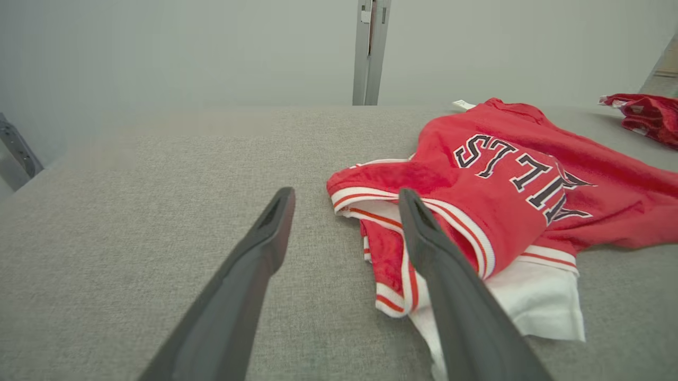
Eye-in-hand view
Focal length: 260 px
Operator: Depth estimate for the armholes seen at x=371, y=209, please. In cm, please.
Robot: 20.8 centimetres.
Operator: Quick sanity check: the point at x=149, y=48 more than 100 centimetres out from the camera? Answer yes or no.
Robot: No.
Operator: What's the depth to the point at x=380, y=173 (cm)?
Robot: 21.5 centimetres.
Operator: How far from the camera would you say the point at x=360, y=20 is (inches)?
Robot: 25.2 inches.
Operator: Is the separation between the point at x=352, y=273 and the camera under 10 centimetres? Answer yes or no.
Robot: No.
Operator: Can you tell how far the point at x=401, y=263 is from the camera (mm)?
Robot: 169 millimetres.
